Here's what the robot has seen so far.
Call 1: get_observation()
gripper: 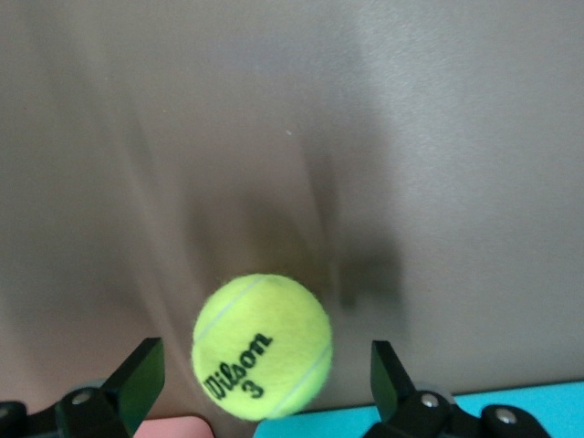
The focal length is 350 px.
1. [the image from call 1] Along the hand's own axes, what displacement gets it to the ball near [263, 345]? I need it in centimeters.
Left by 0.2 cm, up by 1.3 cm, back by 2.3 cm.
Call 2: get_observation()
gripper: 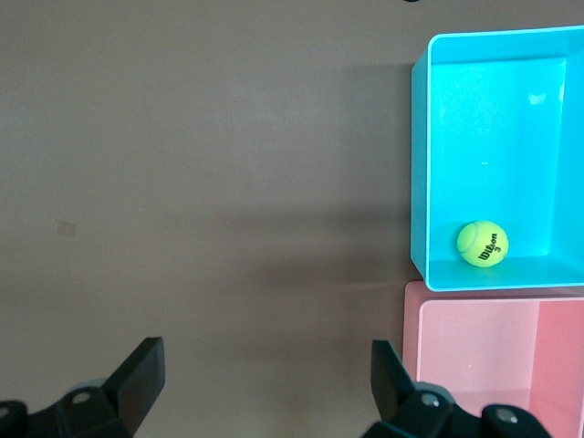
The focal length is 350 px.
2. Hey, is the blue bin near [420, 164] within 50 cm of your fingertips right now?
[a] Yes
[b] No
a
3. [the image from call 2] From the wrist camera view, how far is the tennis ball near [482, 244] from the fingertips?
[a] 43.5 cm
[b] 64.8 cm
a
